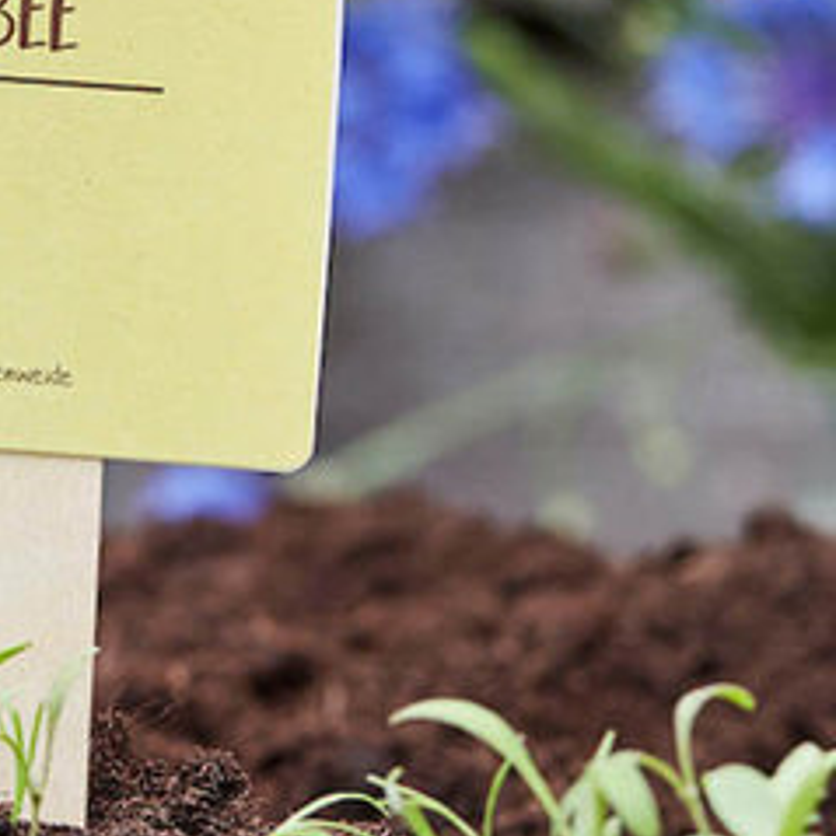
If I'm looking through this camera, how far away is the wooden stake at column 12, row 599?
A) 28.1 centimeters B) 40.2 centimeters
B) 40.2 centimeters

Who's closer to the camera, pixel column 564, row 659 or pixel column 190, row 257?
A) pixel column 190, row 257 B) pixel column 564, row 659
A) pixel column 190, row 257

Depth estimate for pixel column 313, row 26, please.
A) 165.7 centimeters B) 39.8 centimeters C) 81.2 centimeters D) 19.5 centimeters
B) 39.8 centimeters

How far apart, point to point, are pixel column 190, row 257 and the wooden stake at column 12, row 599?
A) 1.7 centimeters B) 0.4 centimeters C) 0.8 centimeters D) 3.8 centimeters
D) 3.8 centimeters

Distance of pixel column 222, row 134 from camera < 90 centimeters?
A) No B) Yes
B) Yes

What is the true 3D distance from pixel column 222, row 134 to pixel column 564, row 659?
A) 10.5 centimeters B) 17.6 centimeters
B) 17.6 centimeters

